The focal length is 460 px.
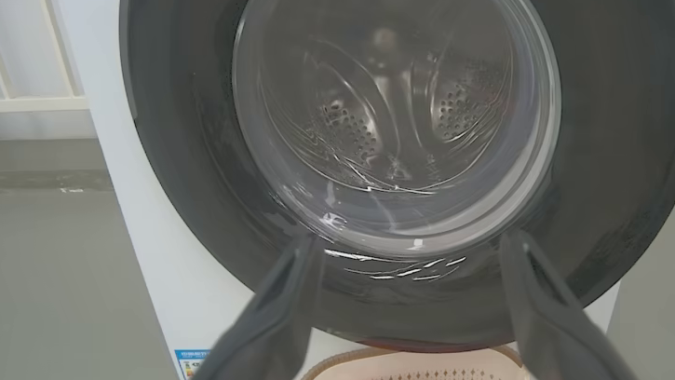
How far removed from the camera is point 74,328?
0.795m

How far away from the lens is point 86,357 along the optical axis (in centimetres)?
74.3

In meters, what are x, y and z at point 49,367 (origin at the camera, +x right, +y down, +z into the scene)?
(-0.423, 0.265, 0.727)

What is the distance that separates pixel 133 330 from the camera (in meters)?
0.792

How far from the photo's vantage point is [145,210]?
1.779 feet

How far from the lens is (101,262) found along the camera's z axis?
0.960m

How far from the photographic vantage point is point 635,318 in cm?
77.1

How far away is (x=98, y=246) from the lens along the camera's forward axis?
1006 mm

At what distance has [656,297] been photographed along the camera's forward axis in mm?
824

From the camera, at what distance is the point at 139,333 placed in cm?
78.3
